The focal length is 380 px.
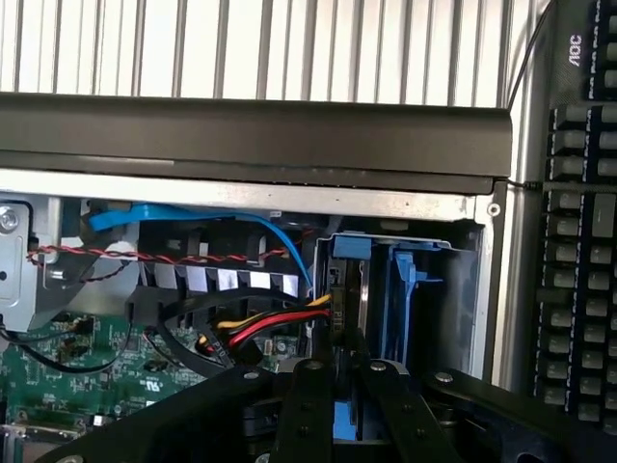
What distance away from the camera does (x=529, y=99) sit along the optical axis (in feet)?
1.01

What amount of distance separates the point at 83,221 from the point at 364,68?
254 mm

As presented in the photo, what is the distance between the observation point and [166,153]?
0.16 meters

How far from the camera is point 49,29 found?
360 mm

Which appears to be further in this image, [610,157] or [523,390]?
[523,390]

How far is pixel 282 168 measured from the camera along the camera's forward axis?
158 mm

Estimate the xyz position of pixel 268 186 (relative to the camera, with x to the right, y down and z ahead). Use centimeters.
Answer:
(-1.7, -2.0, 15.9)

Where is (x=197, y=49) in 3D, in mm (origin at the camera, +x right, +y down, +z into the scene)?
(-102, -171, 346)

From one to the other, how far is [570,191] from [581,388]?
0.14m

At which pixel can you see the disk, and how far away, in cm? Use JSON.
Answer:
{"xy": [349, 294], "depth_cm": 17.5}

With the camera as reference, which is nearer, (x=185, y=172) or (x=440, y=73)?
(x=185, y=172)

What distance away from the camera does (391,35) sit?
12.89 inches

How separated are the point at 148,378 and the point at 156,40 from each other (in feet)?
1.01

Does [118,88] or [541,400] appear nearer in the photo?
[541,400]

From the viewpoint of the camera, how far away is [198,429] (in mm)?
86

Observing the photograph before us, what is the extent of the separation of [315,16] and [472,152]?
254 millimetres

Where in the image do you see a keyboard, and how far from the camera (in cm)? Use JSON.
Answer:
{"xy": [578, 242], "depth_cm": 27.6}

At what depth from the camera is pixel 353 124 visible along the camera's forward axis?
0.15m

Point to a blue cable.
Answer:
[194, 217]

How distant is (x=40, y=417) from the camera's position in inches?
13.49
